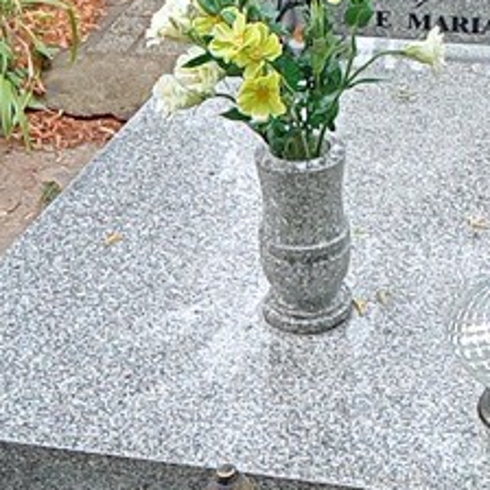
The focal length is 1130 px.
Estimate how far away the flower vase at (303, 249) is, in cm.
172.0
